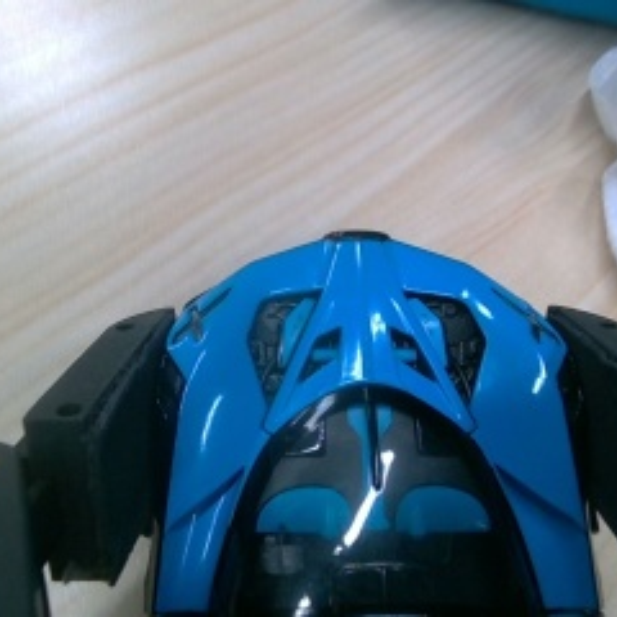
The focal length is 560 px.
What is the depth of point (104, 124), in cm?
15.7
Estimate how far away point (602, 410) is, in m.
0.08
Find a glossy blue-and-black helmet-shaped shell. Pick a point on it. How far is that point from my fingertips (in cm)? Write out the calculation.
Where the fingertips would meet: at (353, 346), depth: about 11.4 cm
Glossy blue-and-black helmet-shaped shell: at (371, 494), depth: about 6.8 cm
Ahead = object depth - fingertip depth = 6.8 - 11.4 = -4.6 cm
Right of the fingertips: about -0.2 cm
Down from the fingertips: about 1.5 cm
Straight-line distance = sqrt(ahead^2 + right^2 + down^2) = sqrt((-4.6)^2 + (-0.2)^2 + 1.5^2) = 4.8 cm
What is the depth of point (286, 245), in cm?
14.5
